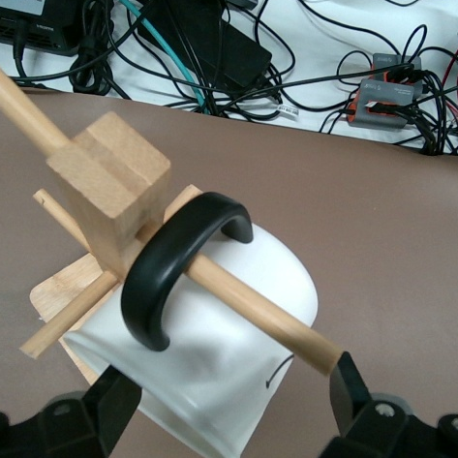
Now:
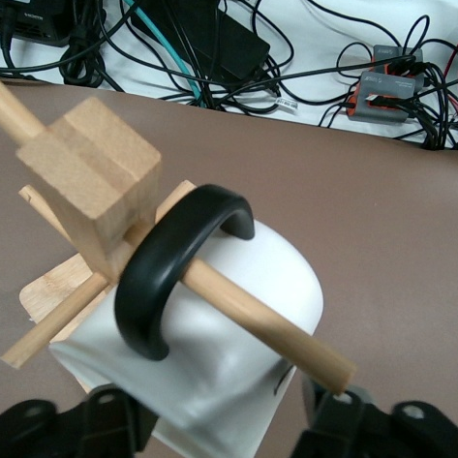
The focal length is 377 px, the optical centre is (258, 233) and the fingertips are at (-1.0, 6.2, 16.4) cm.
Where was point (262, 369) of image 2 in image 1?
[260, 359]
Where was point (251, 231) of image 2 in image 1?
[249, 236]
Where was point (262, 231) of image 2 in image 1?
[261, 235]
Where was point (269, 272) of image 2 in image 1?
[267, 268]
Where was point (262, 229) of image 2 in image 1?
[261, 233]
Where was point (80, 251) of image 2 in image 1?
[92, 250]
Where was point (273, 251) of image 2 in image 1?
[271, 253]
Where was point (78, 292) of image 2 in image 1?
[89, 290]
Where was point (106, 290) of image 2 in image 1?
[115, 287]
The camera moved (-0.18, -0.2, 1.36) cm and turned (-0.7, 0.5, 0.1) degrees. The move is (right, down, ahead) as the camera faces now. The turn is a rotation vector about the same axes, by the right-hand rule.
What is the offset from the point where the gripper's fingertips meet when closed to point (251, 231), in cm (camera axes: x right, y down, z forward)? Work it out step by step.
In image 1: (249, 236)
Lens distortion: small
Corrected for the turn = (249, 236) rotated by (0.7, -0.5, -0.1) degrees = (246, 231)
Disparity in x = 246 - 251 = -5 px, too small to triangulate
Depth by eye ≈ 14.4 cm
Right of the camera = (x - centre x) · depth / focal length = (251 - 258) · 14.4 / 377 = -0.3 cm
Down from the camera = (y - centre y) · depth / focal length = (231 - 233) · 14.4 / 377 = -0.1 cm
From the fingertips = (right, down, depth) - fingertips = (-0.3, -0.1, 14.4) - (-1.0, 6.2, 16.4) = (0.7, -6.3, -2.0) cm
Is that point where the fingertips would close? no
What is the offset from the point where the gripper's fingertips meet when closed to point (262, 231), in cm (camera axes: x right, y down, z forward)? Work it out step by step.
In image 1: (261, 235)
Lens distortion: small
Corrected for the turn = (261, 235) rotated by (0.7, -0.5, -0.1) degrees = (258, 230)
Disparity in x = 258 - 262 = -4 px, too small to triangulate
Depth by eye ≈ 15.5 cm
Right of the camera = (x - centre x) · depth / focal length = (262 - 258) · 15.5 / 377 = 0.2 cm
Down from the camera = (y - centre y) · depth / focal length = (231 - 233) · 15.5 / 377 = -0.1 cm
From the fingertips = (right, down, depth) - fingertips = (0.2, -0.1, 15.5) - (-1.0, 6.2, 16.4) = (1.2, -6.3, -0.9) cm
Is that point where the fingertips would close? no
